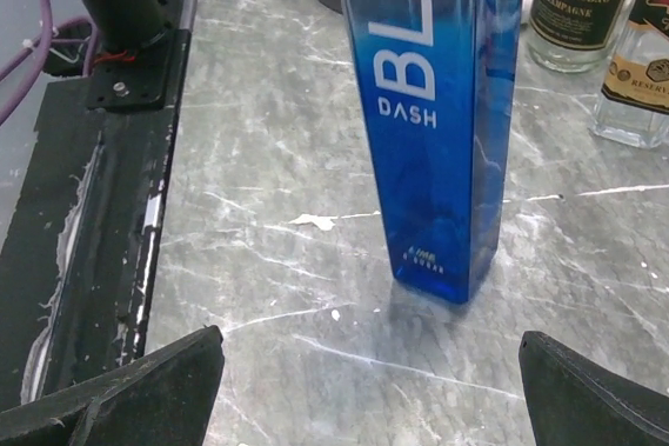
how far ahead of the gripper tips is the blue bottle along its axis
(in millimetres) 115 mm.
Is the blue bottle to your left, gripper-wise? No.
